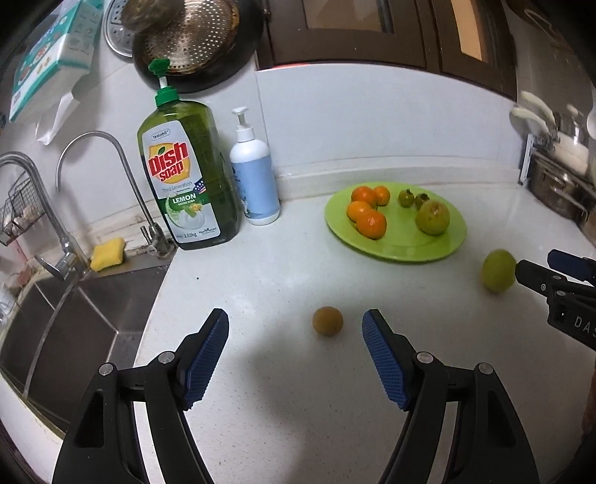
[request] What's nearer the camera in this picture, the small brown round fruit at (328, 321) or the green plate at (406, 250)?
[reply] small brown round fruit
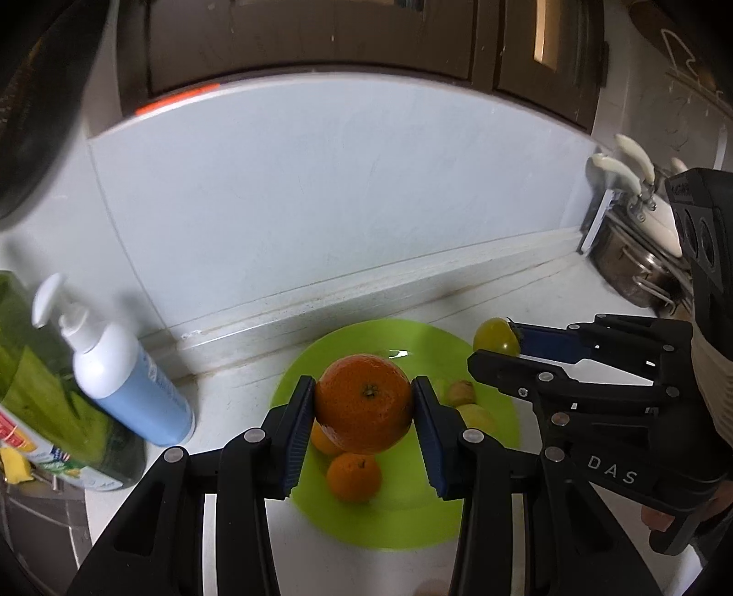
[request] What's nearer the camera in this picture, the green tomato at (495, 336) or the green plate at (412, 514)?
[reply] green tomato
